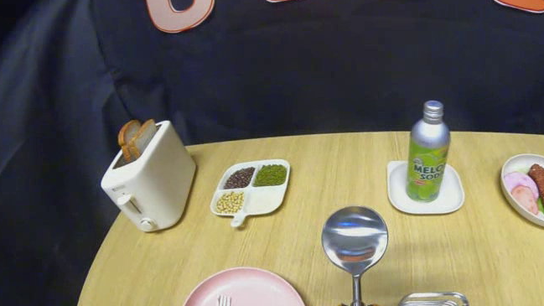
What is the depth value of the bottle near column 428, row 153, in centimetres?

33.5 centimetres

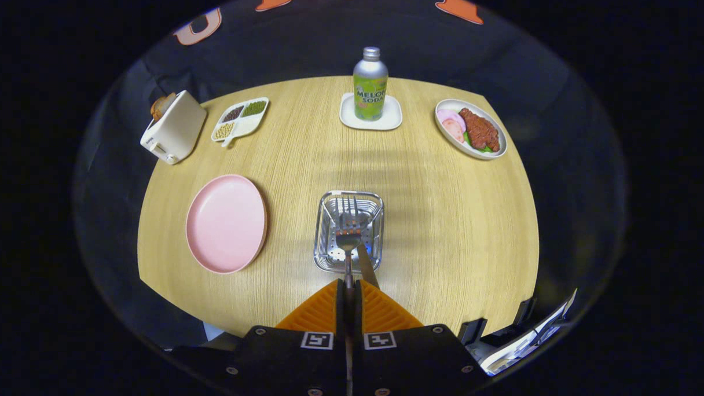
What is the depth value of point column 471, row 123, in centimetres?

33.8 centimetres

